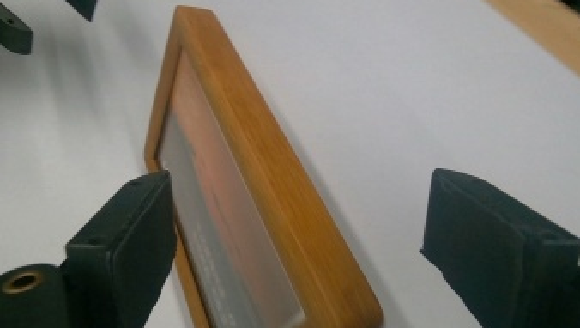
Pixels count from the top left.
The spot at (241,139) sits 14.8 cm from the camera.
Comparing the spot at (191,114) and the spot at (553,169), the smaller distance from the camera belongs to the spot at (191,114).
The range from the camera to the spot at (271,33) is 34.6 cm.
